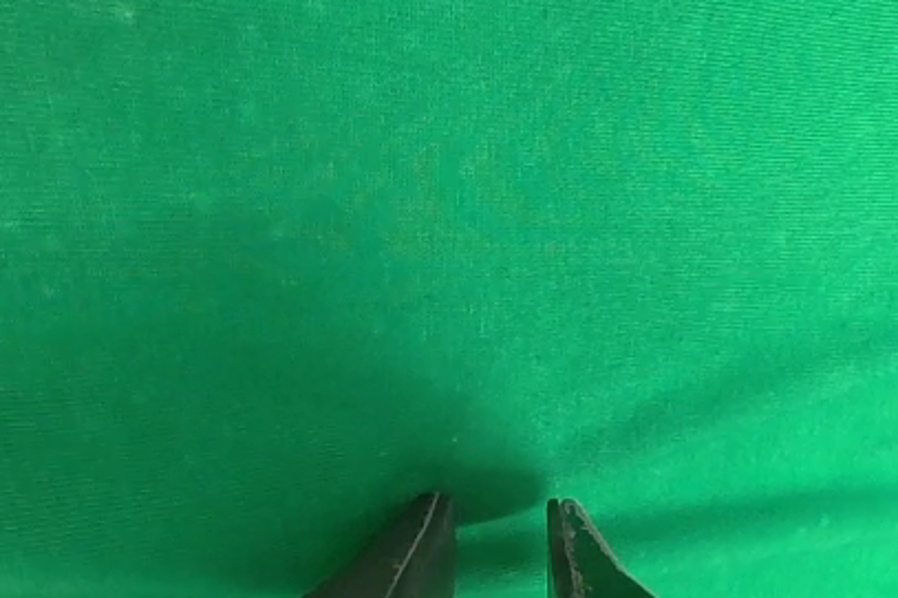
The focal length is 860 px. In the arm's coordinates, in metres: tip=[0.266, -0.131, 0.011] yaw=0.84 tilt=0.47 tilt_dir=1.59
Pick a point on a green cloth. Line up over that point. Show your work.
Green cloth: pixel (757, 197)
Spot straight below the gripper: (487, 496)
Error right in the picture ≈ 0.049 m
Error up in the picture ≈ 0.049 m
Picture right, in the arm's axes = (cos(yaw), sin(yaw)) = (cos(0.84), sin(0.84)) = (0.667, 0.745)
Picture up, in the arm's axes = (-sin(yaw), cos(yaw)) = (-0.745, 0.667)
Move = error right × picture right + error up × picture up = 0.049 × (0.667, 0.745) + 0.049 × (-0.745, 0.667) = (-0.004, 0.069) m
Goal = tip + move = (0.266, -0.131) + (-0.004, 0.069) = (0.262, -0.062) m
Length of the move = √((-0.004)² + 0.069²) = 0.069 m
Lined up already (within 0.02 m)? 0.069 ≥ 0.02, so no
